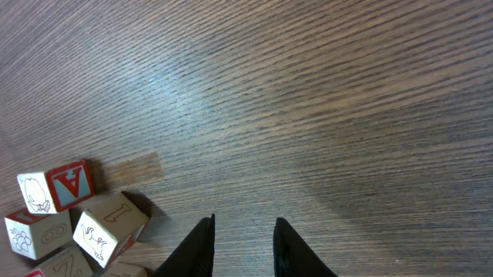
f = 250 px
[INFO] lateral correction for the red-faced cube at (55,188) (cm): 12.4 to the left
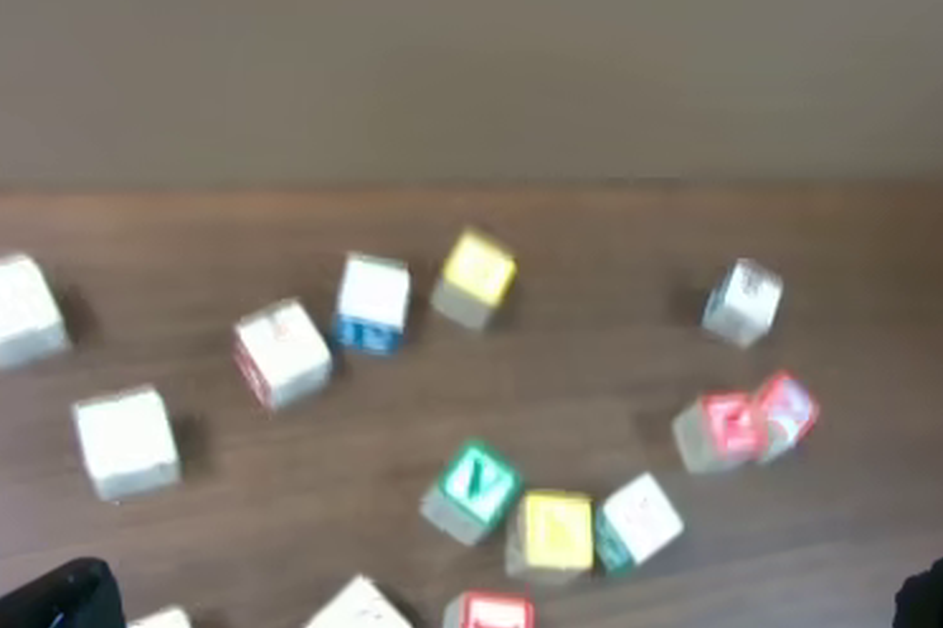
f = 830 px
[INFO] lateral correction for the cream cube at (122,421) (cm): 16.0 to the left
